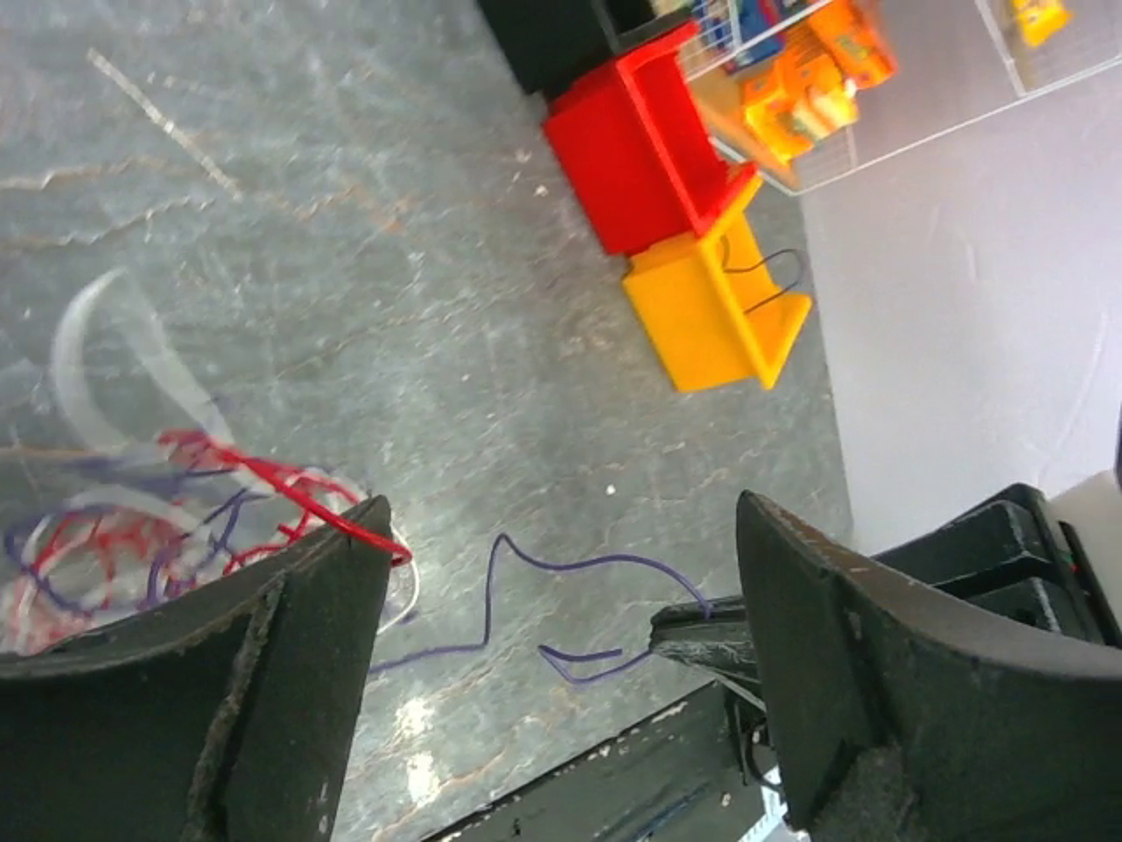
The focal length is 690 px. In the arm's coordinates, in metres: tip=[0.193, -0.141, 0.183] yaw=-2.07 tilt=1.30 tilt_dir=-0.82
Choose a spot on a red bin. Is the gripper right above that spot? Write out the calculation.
Red bin: at (624, 132)
Where the gripper would land: (219, 561)
Offset right in the picture: about 0.186 m
Offset up in the picture: about 0.272 m
Picture right, in the arm's axes = (cos(yaw), sin(yaw)) = (cos(-2.07), sin(-2.07)) = (-0.479, -0.878)
Picture up, in the arm's axes = (-sin(yaw), cos(yaw)) = (0.878, -0.479)
Move = offset right * picture right + offset up * picture up = 0.186 * (-0.479, -0.878) + 0.272 * (0.878, -0.479) = (0.150, -0.294) m
Target = tip + move = (0.193, -0.141) + (0.150, -0.294) = (0.343, -0.435) m
Distance to move = sqrt(0.150^2 + (-0.294)^2) = 0.330 m
Lined up (within 0.02 m)? 0.330 >= 0.02, so no
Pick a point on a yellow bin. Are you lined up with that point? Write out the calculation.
Yellow bin: at (691, 302)
Where the gripper would land: (219, 561)
Offset right in the picture: about 0.275 m
Offset up in the picture: about 0.191 m
Picture right, in the arm's axes = (cos(yaw), sin(yaw)) = (cos(-2.07), sin(-2.07)) = (-0.479, -0.878)
Picture up, in the arm's axes = (-sin(yaw), cos(yaw)) = (0.878, -0.479)
Move = offset right * picture right + offset up * picture up = 0.275 * (-0.479, -0.878) + 0.191 * (0.878, -0.479) = (0.036, -0.333) m
Target = tip + move = (0.193, -0.141) + (0.036, -0.333) = (0.229, -0.474) m
Distance to move = sqrt(0.036^2 + (-0.333)^2) = 0.335 m
Lined up (within 0.02 m)? 0.335 >= 0.02, so no
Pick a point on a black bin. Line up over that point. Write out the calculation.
Black bin: at (551, 39)
Where the gripper would land: (219, 561)
Offset right in the picture: about 0.136 m
Offset up in the picture: about 0.320 m
Picture right, in the arm's axes = (cos(yaw), sin(yaw)) = (cos(-2.07), sin(-2.07)) = (-0.479, -0.878)
Picture up, in the arm's axes = (-sin(yaw), cos(yaw)) = (0.878, -0.479)
Move = offset right * picture right + offset up * picture up = 0.136 * (-0.479, -0.878) + 0.320 * (0.878, -0.479) = (0.216, -0.273) m
Target = tip + move = (0.193, -0.141) + (0.216, -0.273) = (0.409, -0.414) m
Distance to move = sqrt(0.216^2 + (-0.273)^2) = 0.348 m
Lined up already (within 0.02 m)? 0.348 >= 0.02, so no
